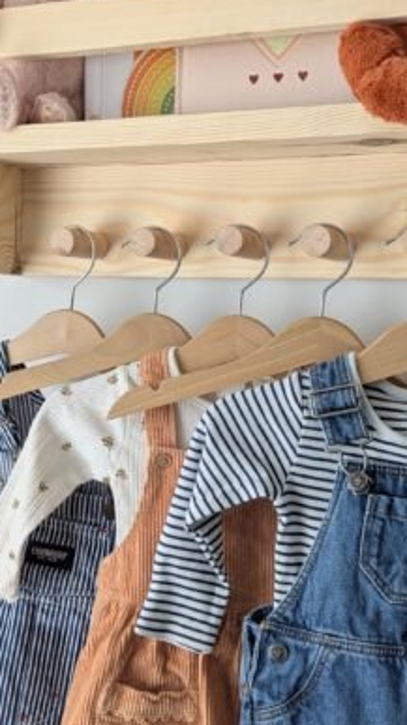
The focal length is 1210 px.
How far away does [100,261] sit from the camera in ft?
4.15

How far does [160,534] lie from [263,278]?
277 millimetres

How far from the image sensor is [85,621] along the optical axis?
119 centimetres

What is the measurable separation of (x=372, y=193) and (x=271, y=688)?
46cm

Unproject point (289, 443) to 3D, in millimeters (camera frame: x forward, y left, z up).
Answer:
(1052, -75, -70)

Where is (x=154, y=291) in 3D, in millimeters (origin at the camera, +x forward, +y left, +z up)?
(1292, 52, 76)

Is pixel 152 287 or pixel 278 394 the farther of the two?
pixel 152 287

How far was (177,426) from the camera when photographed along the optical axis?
1153 millimetres

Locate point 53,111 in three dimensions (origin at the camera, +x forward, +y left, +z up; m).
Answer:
(1.17, 0.14, 0.24)

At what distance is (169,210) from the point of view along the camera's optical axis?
123cm

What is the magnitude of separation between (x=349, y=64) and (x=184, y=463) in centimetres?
37

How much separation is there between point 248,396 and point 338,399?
0.09 meters

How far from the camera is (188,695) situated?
111 cm

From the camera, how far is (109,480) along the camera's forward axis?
3.82 feet

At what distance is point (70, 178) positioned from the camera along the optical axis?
1286mm

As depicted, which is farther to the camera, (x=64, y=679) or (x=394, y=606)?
(x=64, y=679)

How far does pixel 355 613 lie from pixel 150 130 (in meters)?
0.46

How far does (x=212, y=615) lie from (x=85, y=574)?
18 centimetres

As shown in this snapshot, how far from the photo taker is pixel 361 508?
103 centimetres

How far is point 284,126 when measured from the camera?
103 centimetres
